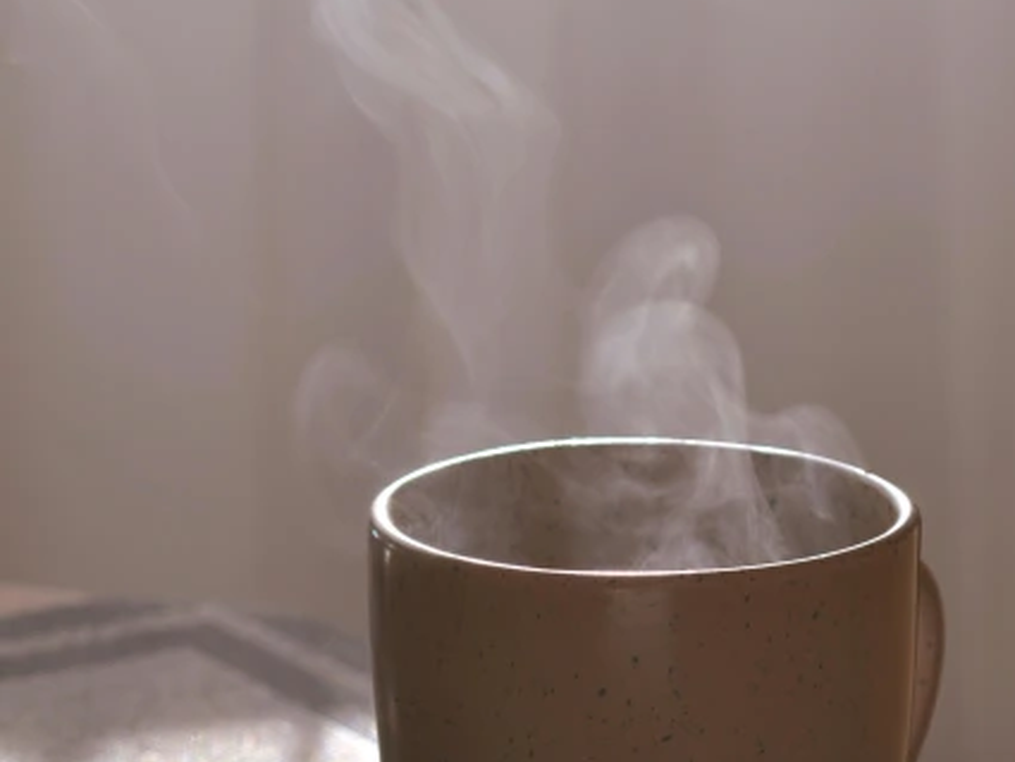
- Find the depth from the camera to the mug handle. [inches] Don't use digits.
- twenty-one inches
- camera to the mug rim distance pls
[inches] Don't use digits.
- nineteen inches
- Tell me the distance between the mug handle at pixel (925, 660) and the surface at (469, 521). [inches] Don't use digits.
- three inches
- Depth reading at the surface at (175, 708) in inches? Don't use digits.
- twenty-seven inches
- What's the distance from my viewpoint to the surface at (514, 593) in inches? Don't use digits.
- eighteen inches
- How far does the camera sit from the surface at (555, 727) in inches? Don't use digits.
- eighteen inches
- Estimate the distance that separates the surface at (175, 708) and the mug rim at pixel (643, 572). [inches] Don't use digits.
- nine inches
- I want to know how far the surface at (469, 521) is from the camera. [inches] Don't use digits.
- twenty-one inches
